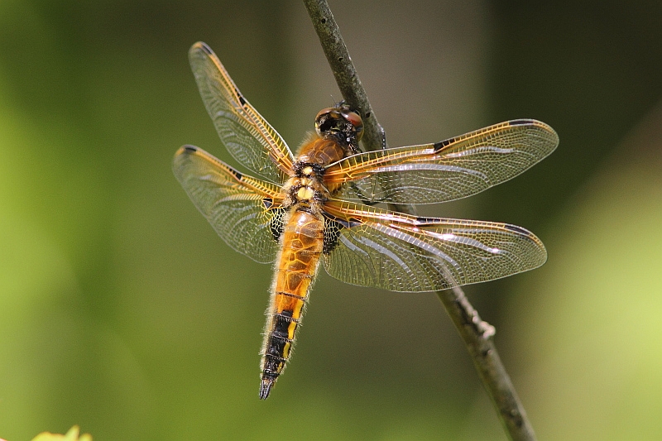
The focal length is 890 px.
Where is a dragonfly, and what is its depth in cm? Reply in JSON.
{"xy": [345, 204], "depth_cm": 13.4}
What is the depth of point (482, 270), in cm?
12.6
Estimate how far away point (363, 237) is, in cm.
13.3
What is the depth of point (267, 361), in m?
0.126
